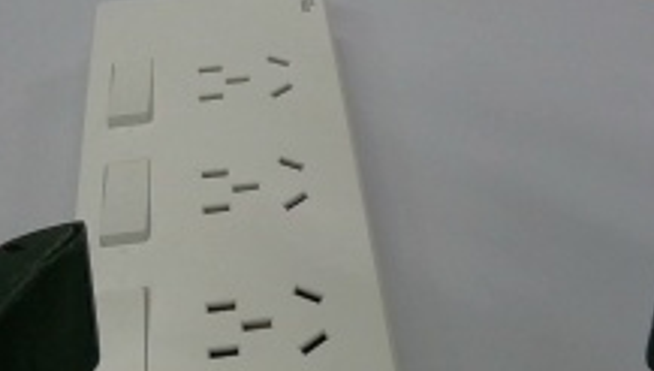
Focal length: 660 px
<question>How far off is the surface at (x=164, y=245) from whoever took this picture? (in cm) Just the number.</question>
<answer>18.3</answer>
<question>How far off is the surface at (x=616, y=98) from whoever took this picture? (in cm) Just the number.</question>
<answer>24.5</answer>
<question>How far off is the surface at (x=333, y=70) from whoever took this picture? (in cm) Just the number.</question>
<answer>22.1</answer>
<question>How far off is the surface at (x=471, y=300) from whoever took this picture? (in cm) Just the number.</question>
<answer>19.9</answer>
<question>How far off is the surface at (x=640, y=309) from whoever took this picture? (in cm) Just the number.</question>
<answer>19.7</answer>
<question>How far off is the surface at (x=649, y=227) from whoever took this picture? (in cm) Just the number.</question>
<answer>21.3</answer>
